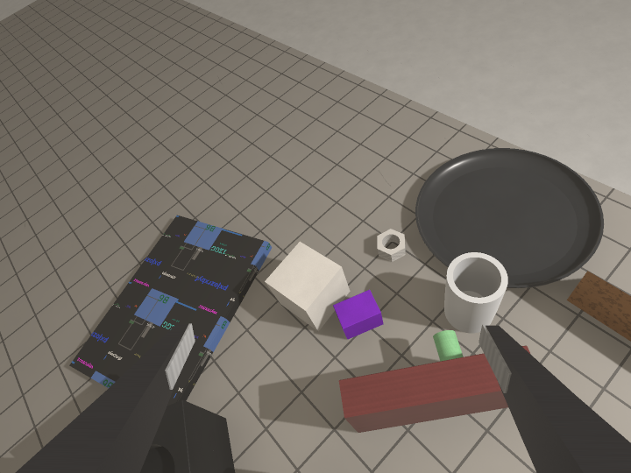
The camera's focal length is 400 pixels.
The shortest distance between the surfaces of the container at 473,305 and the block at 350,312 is 52 mm.
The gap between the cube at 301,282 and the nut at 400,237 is 46 mm.
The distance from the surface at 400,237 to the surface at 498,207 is 101 mm.
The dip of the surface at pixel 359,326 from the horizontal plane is 89 deg.
